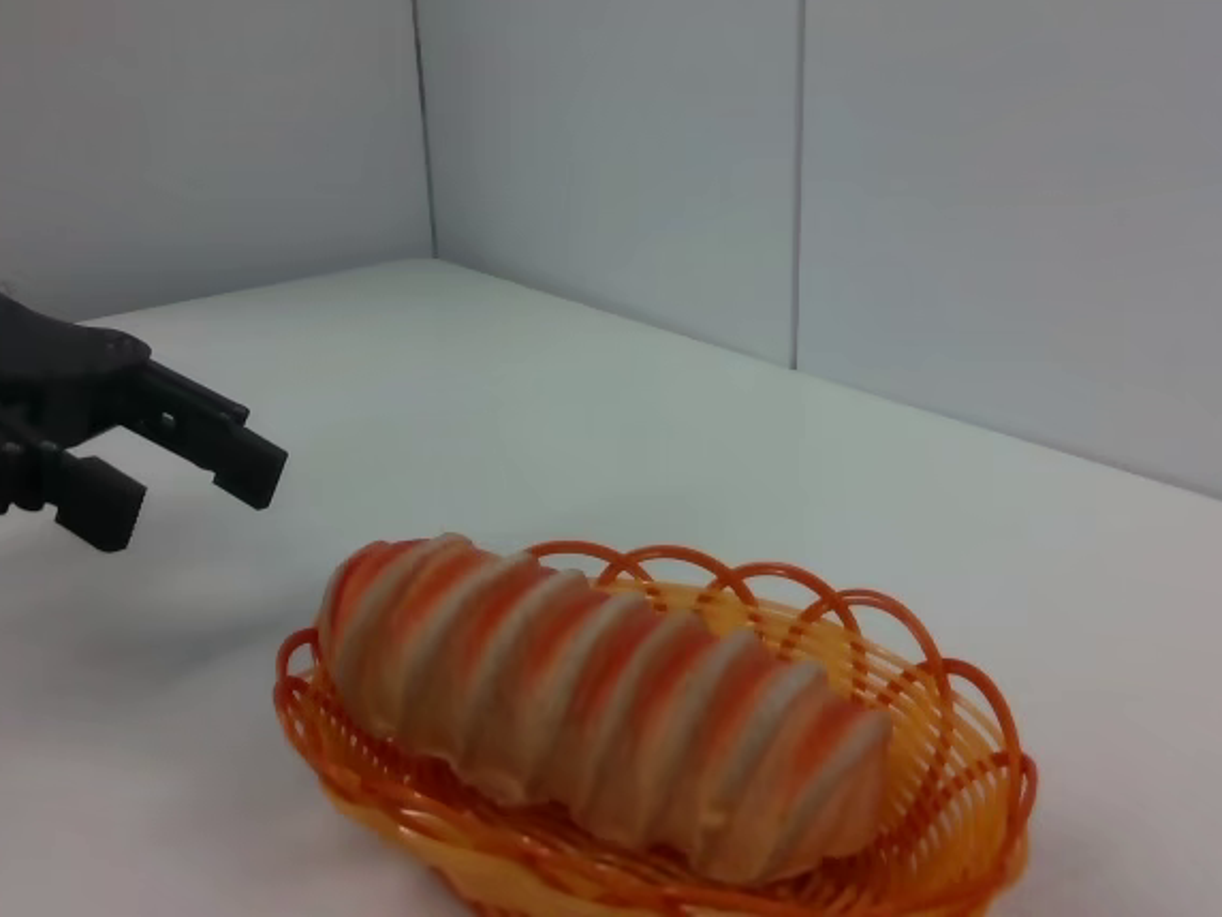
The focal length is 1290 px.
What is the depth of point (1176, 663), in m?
0.397
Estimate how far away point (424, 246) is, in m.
1.008
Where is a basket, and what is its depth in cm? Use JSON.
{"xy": [949, 847], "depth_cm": 29.3}
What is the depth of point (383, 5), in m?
0.941
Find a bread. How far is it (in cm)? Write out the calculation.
Pixel: (556, 691)
Edges: (322, 611), (879, 809)
Size in the image = √((879 - 322)² + (809 - 611)²) = 591 px
Actual size ≈ 14.9 cm
Depth = focal length × actual size / size in the image = 1290 × 14.9 / 591 = 32.5 cm
